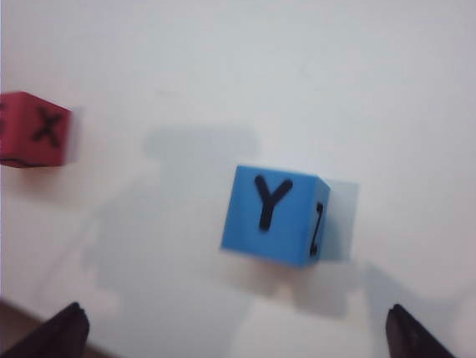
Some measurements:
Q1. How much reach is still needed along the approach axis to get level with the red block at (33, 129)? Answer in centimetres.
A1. 21.4

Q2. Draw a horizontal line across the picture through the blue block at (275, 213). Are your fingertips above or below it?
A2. below

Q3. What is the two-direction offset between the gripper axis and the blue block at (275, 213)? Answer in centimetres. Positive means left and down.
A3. [-0.9, 5.2]

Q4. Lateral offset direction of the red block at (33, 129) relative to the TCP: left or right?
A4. left

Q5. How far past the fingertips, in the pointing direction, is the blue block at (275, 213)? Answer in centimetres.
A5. 10.9

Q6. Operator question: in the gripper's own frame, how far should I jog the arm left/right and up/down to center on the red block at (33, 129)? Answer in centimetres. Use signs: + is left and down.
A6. [18.8, 5.1]

